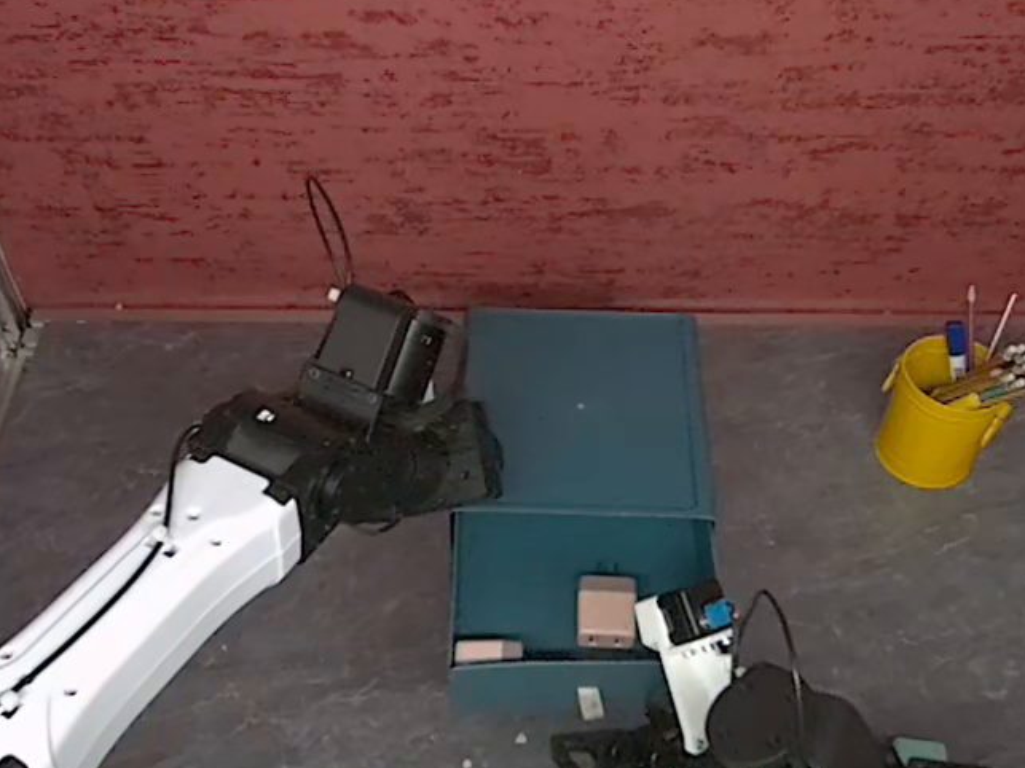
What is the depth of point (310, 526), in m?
0.579
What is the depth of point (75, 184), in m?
1.138
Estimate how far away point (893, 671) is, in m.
0.985
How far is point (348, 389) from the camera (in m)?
0.631
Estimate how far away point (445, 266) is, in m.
1.225
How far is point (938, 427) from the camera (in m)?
1.040
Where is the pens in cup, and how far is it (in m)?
(998, 367), 0.973 m
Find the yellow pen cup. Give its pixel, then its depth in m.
(928, 440), 1.059 m
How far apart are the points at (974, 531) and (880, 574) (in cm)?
10.8
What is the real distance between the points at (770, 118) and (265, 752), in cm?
72.0
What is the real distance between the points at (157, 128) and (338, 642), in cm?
51.0
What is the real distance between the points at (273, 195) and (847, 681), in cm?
70.8
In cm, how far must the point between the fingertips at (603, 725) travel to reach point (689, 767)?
10.6
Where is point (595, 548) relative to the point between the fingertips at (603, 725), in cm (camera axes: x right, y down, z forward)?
0.4, -10.2, 11.9
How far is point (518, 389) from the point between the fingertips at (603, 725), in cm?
26.5
